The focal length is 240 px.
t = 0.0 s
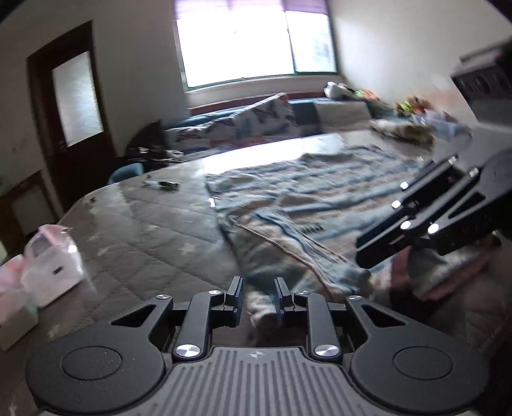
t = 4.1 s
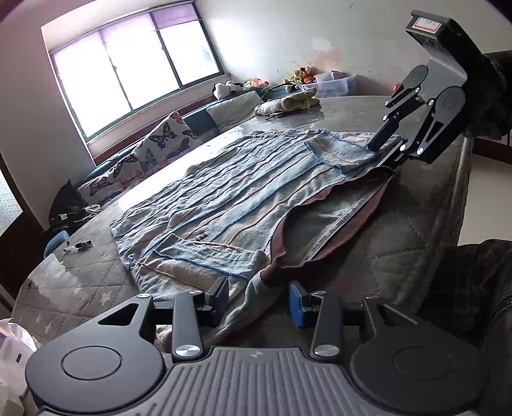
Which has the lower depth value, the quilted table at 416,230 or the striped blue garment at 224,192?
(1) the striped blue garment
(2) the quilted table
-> (2)
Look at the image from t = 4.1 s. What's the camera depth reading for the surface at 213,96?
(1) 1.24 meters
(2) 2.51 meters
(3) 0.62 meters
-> (2)
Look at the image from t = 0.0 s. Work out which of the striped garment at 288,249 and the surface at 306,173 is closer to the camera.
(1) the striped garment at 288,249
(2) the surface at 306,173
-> (1)
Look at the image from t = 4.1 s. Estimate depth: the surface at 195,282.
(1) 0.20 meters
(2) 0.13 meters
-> (1)
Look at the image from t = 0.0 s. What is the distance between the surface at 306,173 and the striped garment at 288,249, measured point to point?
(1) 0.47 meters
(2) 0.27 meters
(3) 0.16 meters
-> (2)
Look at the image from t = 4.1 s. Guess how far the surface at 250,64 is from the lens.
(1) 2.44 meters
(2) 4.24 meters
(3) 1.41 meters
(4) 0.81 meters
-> (1)
